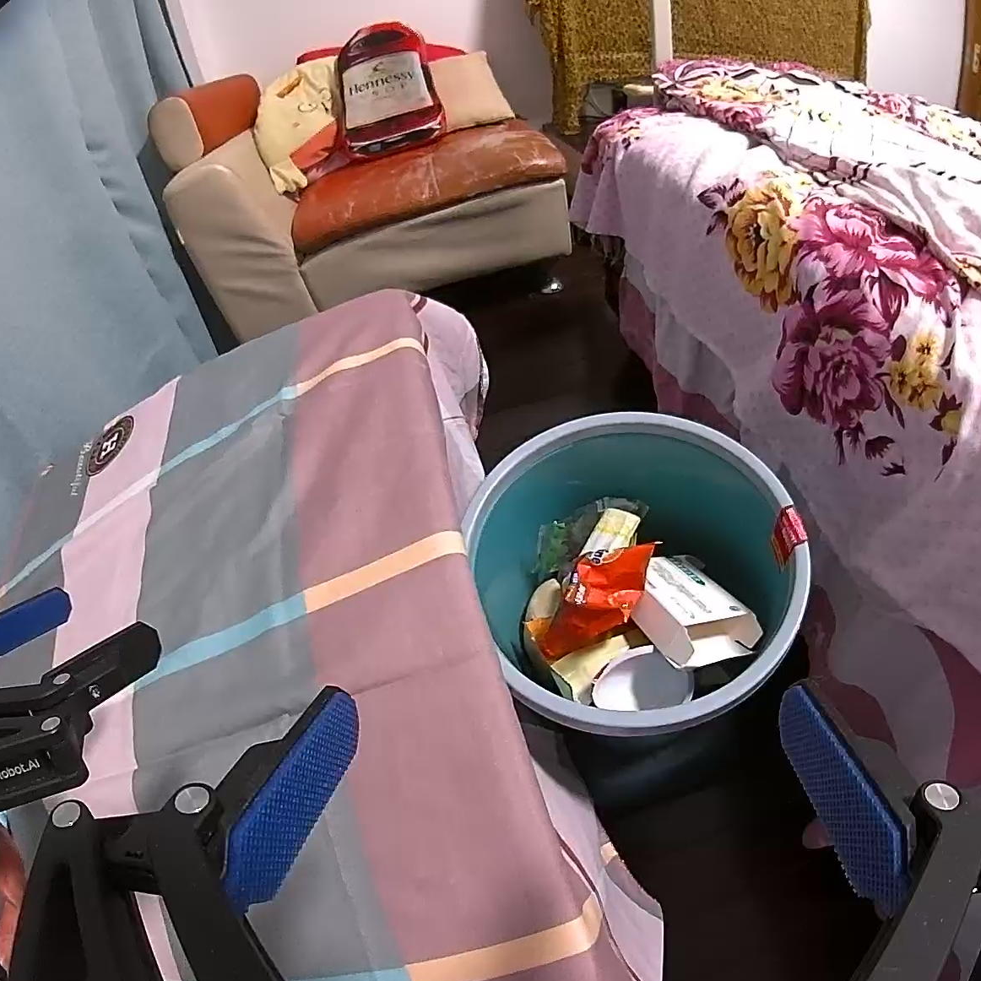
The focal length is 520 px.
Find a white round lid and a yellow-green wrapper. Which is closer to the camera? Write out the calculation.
White round lid: pixel (641, 685), depth ~ 35.1 cm
Yellow-green wrapper: pixel (607, 527), depth ~ 42.1 cm
Depths: 35.1 < 42.1
Answer: white round lid
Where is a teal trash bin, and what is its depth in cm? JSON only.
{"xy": [636, 472], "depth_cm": 41.8}
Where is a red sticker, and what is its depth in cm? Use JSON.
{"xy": [789, 531], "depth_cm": 32.4}
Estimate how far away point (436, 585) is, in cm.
26.9
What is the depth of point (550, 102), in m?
1.218
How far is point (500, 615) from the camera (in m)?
0.394
